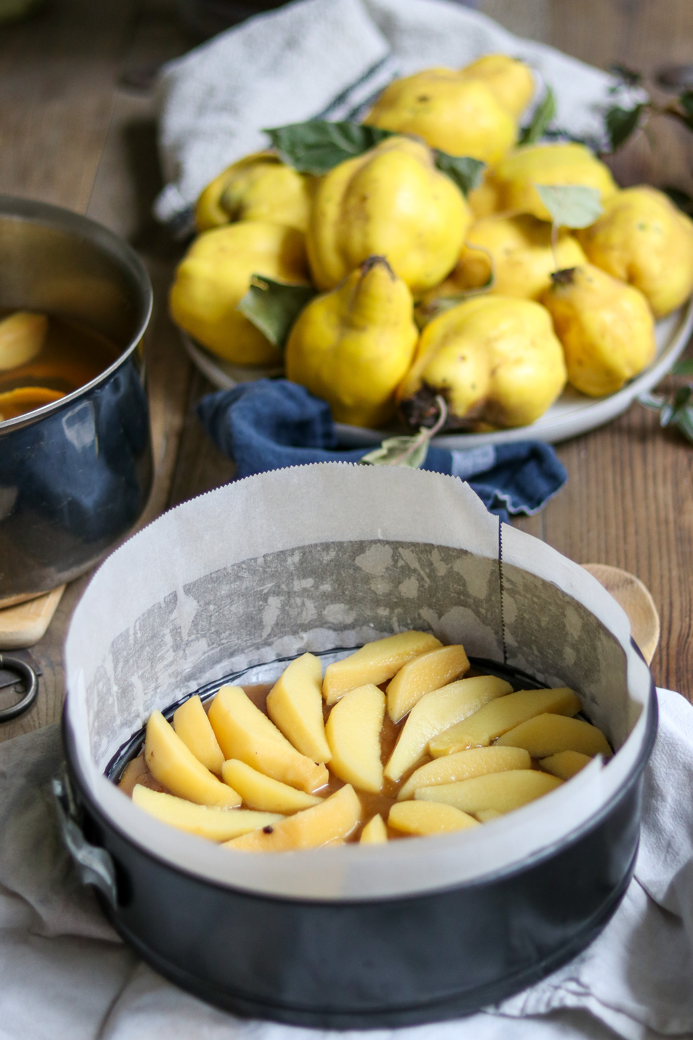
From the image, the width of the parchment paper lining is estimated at 23.5cm.
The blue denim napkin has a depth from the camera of 77.6cm.
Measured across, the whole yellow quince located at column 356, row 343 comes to 8.0cm.
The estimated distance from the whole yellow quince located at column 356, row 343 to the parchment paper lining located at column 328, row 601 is 14.5cm.
